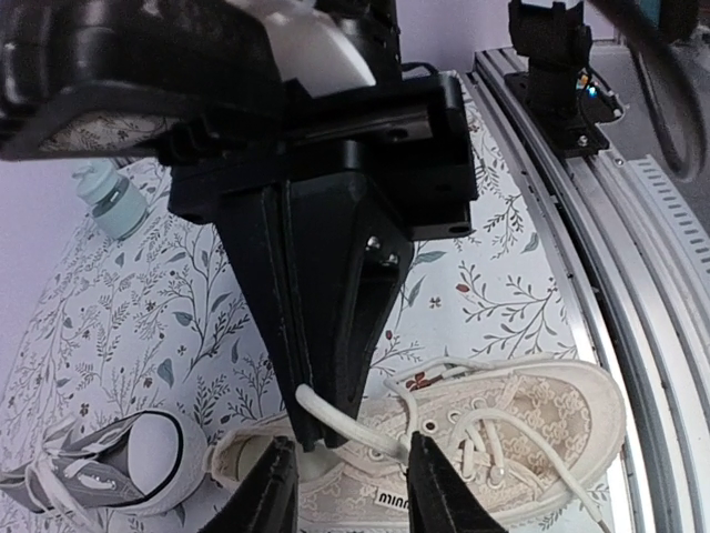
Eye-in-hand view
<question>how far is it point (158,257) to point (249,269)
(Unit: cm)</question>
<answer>Estimated: 39.5 centimeters.</answer>
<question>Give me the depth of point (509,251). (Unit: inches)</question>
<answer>Estimated at 12.0 inches.</answer>
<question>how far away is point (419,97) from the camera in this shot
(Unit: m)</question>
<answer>0.091 meters.</answer>
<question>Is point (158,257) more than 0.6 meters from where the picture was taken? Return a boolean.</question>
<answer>false</answer>
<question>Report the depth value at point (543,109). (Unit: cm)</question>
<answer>That's 39.0 centimeters.</answer>
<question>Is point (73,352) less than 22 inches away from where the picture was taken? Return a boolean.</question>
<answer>true</answer>
